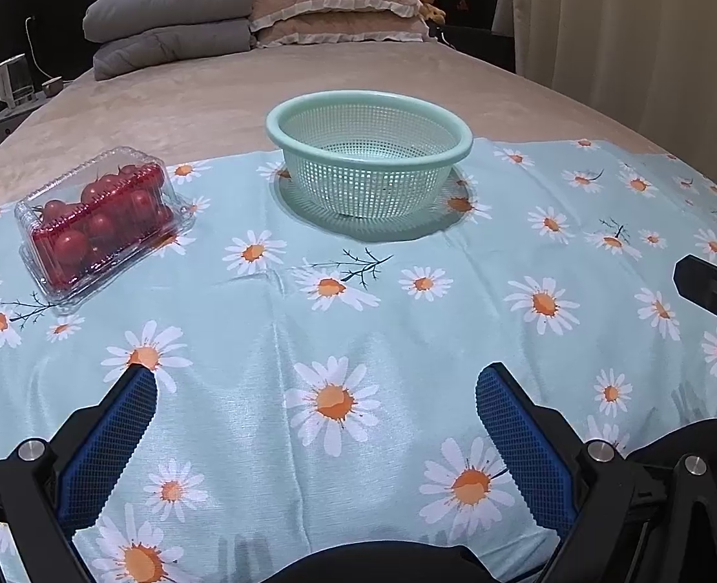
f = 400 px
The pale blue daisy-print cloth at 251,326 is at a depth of 27.1 centimetres.
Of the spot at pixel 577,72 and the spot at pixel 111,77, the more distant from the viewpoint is the spot at pixel 577,72.
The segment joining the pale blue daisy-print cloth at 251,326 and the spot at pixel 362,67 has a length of 86.5 centimetres.
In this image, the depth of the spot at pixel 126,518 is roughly 16.9 centimetres.
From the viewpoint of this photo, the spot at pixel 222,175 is 42.6 centimetres away.
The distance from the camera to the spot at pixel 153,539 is 16.4 centimetres.
